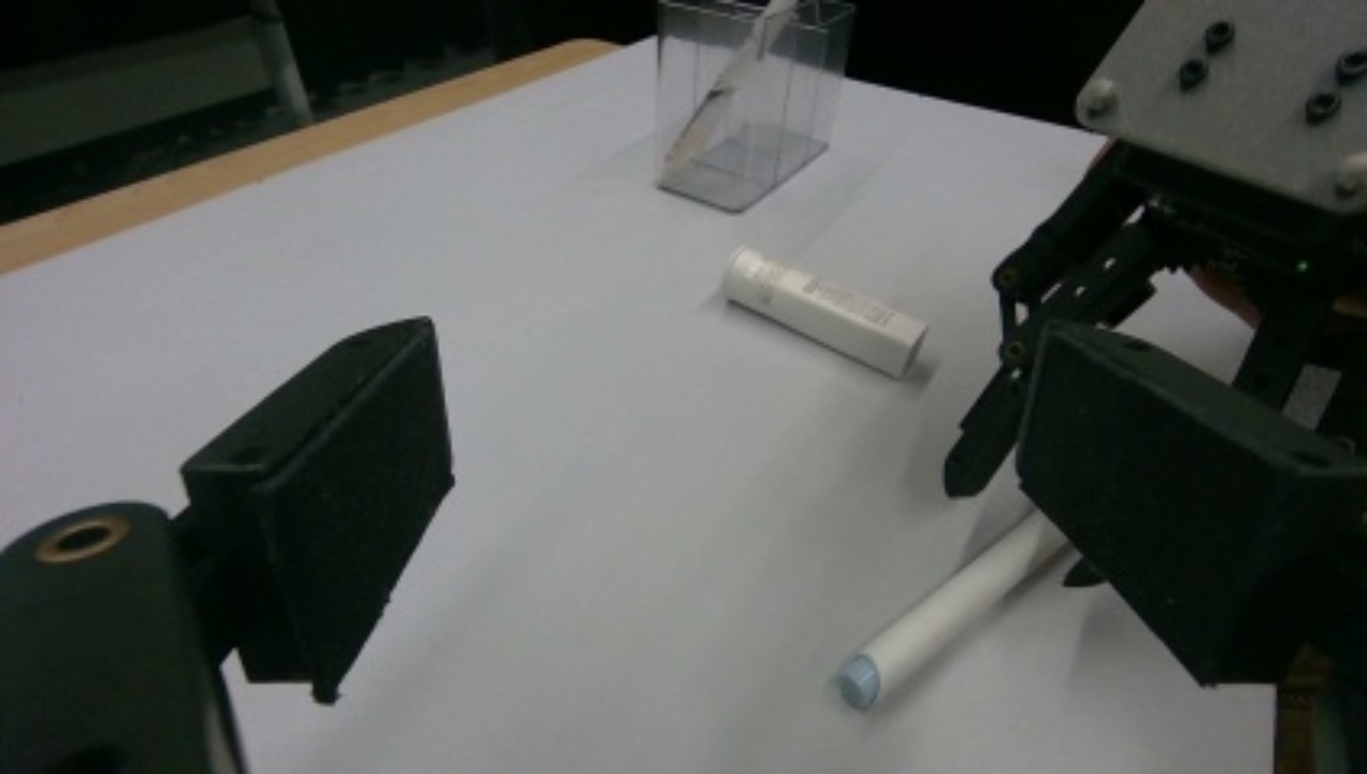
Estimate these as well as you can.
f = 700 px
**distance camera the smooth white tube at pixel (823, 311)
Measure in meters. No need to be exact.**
0.30 meters

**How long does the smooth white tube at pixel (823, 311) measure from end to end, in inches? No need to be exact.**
3 inches

